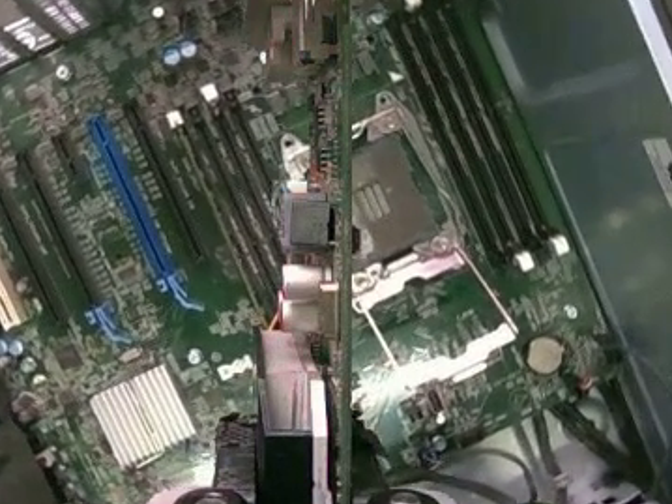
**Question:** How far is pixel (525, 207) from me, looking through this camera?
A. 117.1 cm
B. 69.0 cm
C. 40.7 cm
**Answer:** C.

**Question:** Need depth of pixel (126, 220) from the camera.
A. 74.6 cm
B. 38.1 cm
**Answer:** B.

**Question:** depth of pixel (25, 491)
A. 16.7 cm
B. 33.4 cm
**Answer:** B.

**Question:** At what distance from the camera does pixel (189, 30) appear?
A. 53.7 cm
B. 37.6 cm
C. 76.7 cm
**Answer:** B.

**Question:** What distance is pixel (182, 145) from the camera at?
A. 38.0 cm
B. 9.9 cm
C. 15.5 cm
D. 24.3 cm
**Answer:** A.

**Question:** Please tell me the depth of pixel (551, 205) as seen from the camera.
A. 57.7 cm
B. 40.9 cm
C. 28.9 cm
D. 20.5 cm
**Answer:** B.

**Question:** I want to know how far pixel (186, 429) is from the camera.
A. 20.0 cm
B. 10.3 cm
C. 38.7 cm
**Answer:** C.

